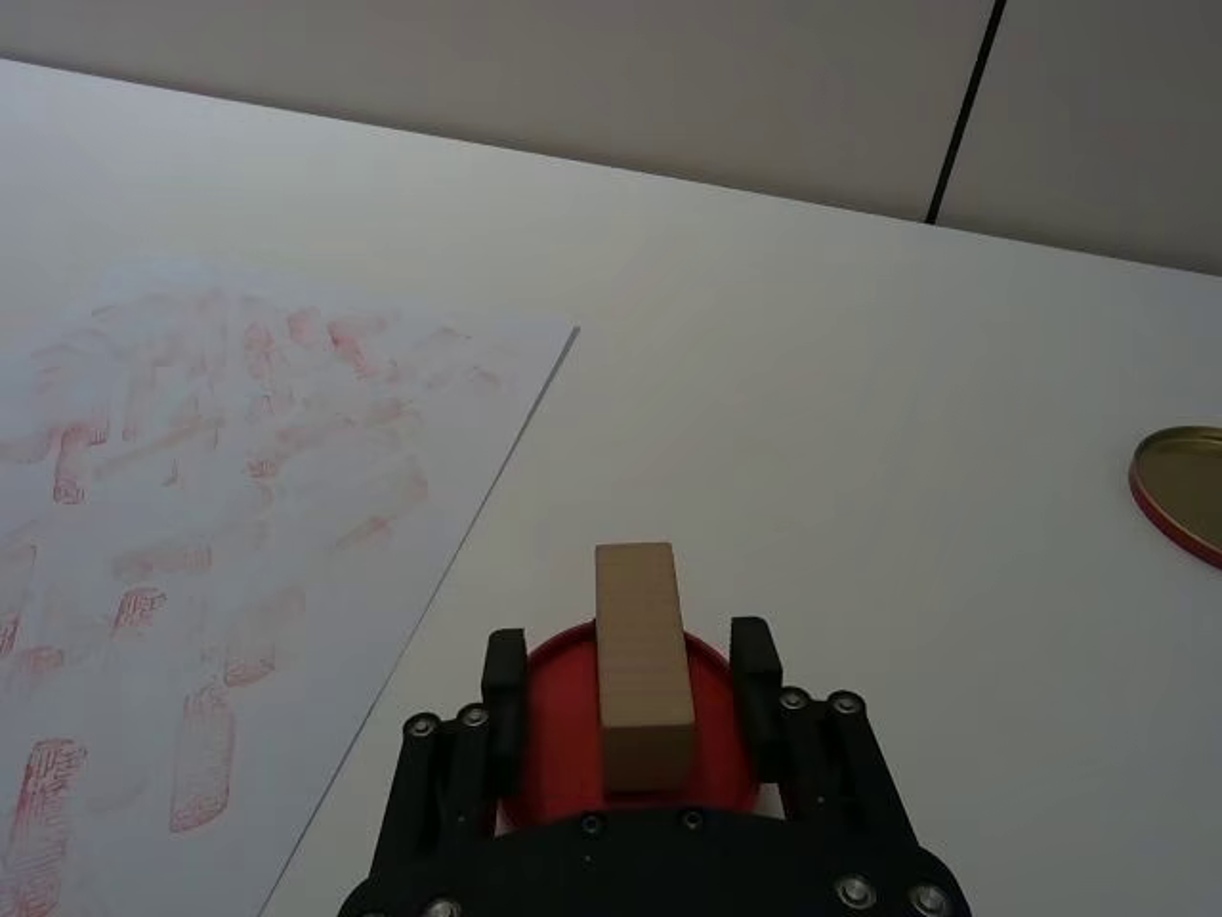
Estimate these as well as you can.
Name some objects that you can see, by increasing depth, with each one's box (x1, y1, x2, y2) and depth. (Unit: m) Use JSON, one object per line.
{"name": "wooden block", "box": [596, 543, 695, 793], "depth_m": 0.141}
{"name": "red round ink pad", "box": [504, 623, 758, 827], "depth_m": 0.156}
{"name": "white paper sheet", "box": [0, 266, 573, 917], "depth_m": 0.238}
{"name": "red round metal lid", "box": [1128, 426, 1222, 567], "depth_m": 0.245}

